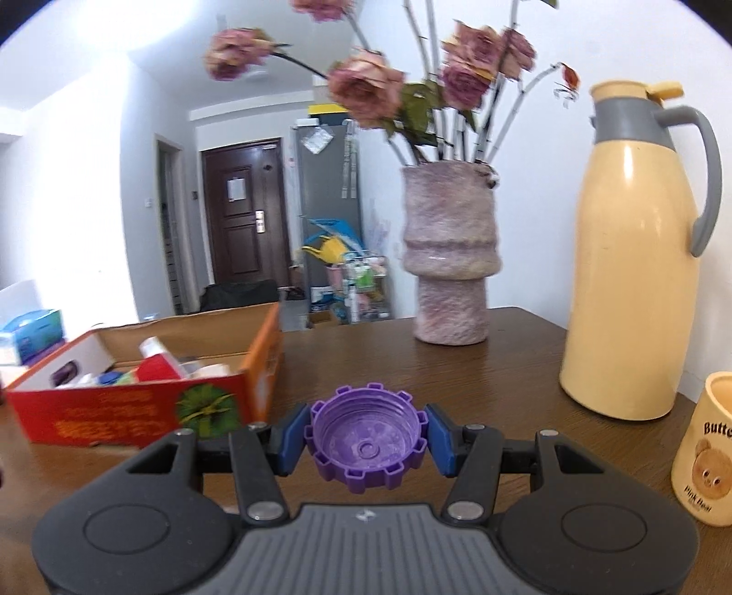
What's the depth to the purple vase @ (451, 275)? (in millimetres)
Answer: Maybe 406 millimetres.
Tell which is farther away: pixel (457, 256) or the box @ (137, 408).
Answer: Pixel (457, 256) is the farther one.
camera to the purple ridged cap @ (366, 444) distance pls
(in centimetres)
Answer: The purple ridged cap @ (366, 444) sits about 13.2 centimetres away.
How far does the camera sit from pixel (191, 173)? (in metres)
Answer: I'd estimate 3.739 metres.
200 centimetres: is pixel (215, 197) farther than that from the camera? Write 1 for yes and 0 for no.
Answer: 1
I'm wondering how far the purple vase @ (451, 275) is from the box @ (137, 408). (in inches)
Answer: Around 14.5 inches, point to point.
